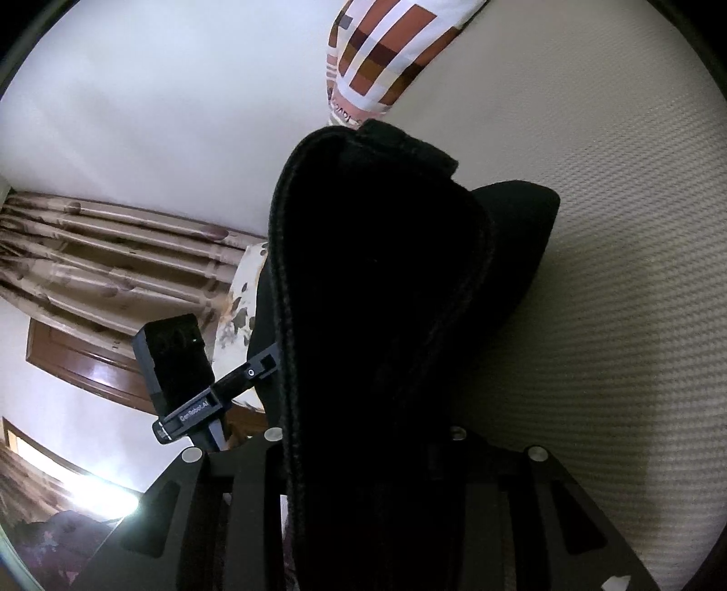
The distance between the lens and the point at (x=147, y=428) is 1.023 metres.
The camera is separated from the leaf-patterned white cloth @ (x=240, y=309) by 0.930 metres.
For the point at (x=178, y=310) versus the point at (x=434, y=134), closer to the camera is the point at (x=434, y=134).
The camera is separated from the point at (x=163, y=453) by 1.015 metres.
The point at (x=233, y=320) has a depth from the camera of 0.935 metres.
